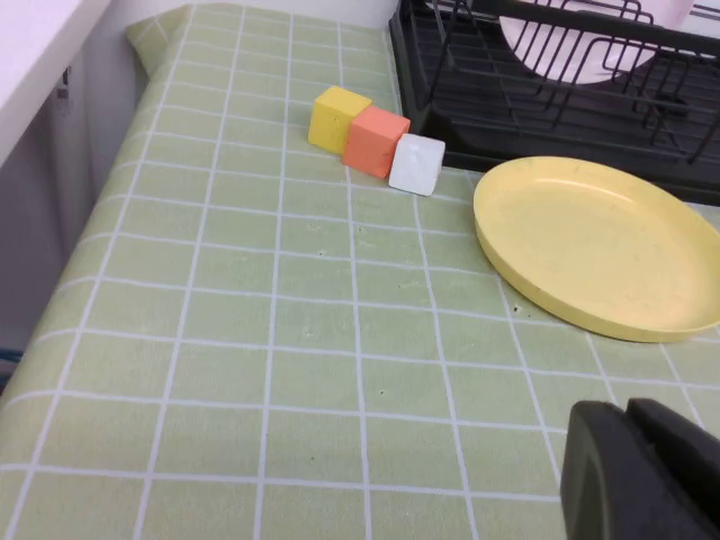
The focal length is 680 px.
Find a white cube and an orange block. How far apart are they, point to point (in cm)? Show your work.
White cube: pixel (419, 154), depth ~ 47.7 cm
Orange block: pixel (376, 132), depth ~ 48.2 cm
Gap in the image plane ~ 3.4 cm
Depth gap = 48.2 - 47.7 = 0.5 cm
Straight-line distance = sqrt(gap in the image plane**2 + depth gap**2) = sqrt(3.4**2 + 0.5**2) = 3.4 cm
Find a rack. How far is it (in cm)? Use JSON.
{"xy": [648, 123], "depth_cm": 61.4}
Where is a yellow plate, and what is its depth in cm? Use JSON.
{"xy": [593, 242], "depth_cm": 49.1}
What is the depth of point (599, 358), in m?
0.402
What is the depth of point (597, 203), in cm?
53.3
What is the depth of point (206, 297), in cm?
37.6
